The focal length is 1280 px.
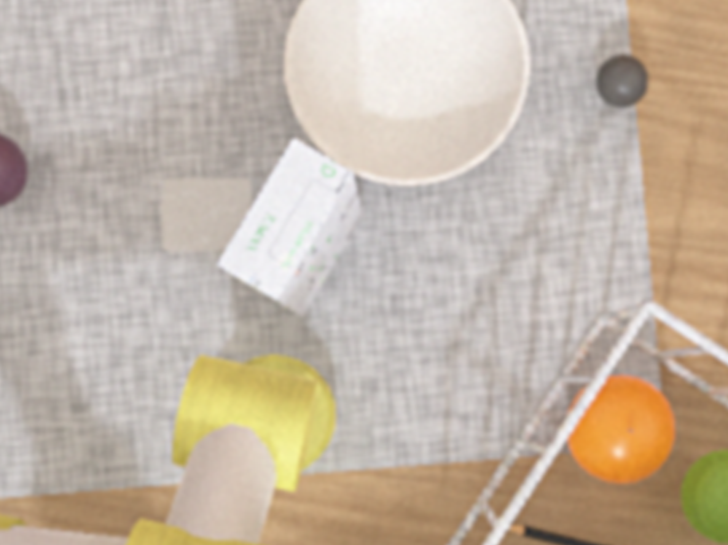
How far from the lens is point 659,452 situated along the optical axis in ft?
2.856

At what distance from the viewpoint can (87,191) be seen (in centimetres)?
96.0

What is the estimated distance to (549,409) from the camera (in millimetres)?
936

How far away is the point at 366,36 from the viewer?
95.8 centimetres

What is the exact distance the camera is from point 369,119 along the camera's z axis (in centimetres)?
95.3

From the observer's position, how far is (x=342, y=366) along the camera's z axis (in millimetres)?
943

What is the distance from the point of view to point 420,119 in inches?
37.53

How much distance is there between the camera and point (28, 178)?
94.0 cm
